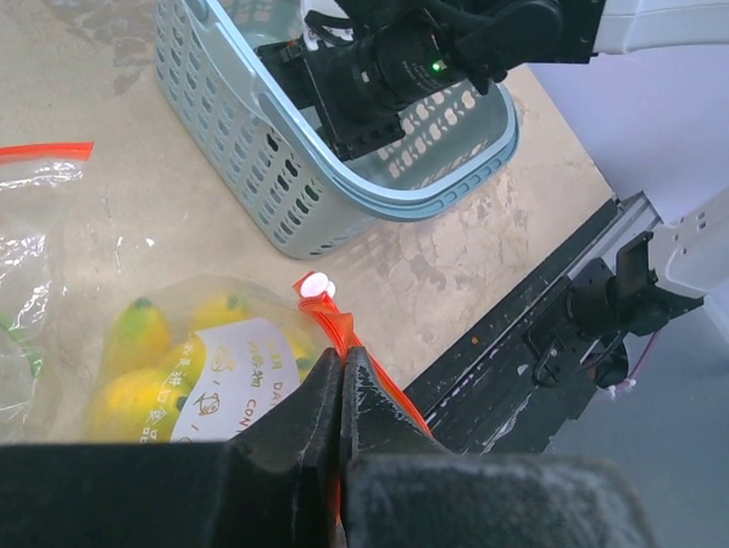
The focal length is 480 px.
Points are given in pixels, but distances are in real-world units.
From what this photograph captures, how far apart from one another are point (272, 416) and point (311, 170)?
0.777 ft

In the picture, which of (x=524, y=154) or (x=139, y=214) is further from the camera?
(x=524, y=154)

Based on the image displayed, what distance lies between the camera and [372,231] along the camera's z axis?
1.611 feet

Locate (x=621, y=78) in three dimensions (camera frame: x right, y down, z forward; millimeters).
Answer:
(375, -285, 681)

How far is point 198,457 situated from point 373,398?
0.224ft

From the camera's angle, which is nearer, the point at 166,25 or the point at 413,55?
the point at 413,55

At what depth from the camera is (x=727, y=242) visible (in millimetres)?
381

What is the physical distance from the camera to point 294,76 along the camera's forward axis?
353 mm

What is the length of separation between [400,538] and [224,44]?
1.021ft

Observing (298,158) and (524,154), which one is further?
(524,154)

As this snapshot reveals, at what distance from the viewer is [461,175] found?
31.9 centimetres

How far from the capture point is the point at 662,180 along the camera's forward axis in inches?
28.05

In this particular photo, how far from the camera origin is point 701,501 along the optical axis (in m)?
0.575

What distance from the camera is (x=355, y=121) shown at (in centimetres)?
36.5

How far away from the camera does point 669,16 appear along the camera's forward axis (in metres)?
0.241

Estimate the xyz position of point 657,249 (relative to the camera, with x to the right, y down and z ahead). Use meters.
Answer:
(0.285, -0.024, 0.452)

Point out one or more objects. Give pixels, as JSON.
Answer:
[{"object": "bananas", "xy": [159, 352]}]

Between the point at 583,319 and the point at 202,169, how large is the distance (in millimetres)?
444
